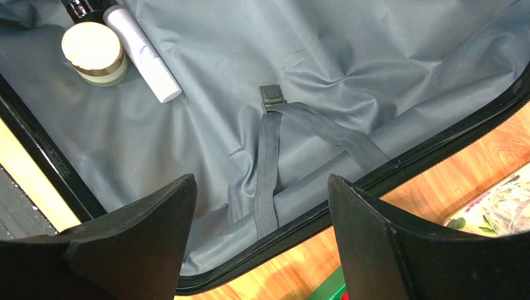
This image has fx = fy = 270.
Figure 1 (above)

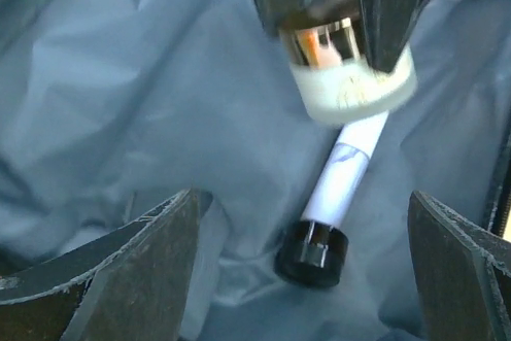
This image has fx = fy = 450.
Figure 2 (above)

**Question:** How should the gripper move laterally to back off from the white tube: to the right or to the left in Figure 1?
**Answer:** Right

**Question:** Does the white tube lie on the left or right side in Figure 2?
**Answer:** Right

